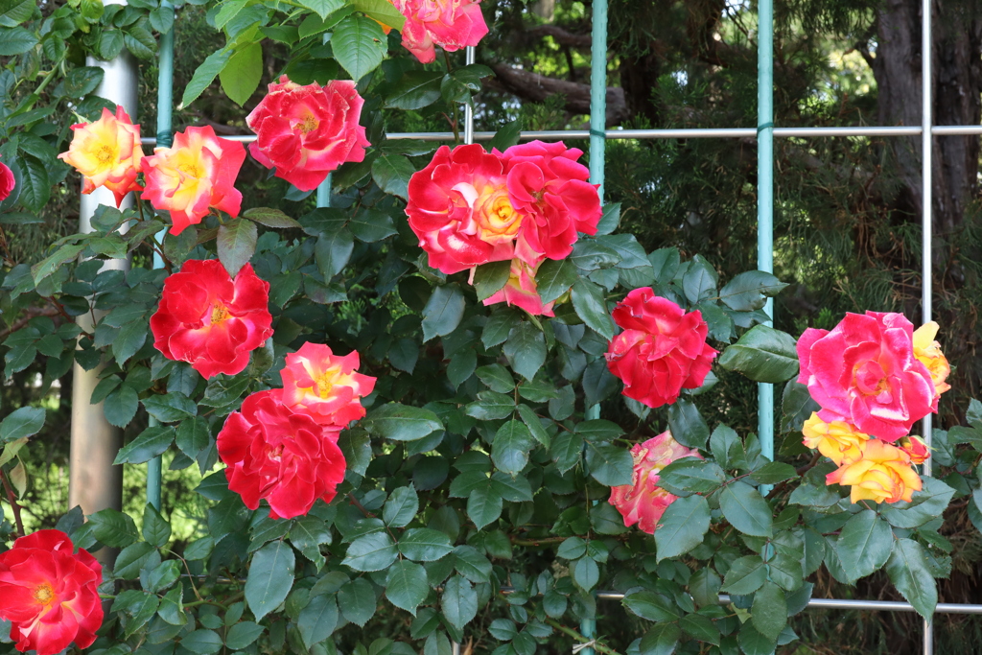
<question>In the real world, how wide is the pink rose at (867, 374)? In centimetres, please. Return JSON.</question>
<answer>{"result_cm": 10.1}</answer>
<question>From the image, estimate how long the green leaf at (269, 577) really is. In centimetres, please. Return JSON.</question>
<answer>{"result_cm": 6.0}</answer>
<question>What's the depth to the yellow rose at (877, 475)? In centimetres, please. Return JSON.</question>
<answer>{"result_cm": 78.7}</answer>
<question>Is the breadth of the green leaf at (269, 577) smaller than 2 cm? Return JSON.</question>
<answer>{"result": false}</answer>
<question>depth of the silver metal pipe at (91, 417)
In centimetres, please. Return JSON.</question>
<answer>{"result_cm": 101.1}</answer>
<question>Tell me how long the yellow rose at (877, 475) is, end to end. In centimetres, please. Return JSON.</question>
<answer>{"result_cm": 6.4}</answer>
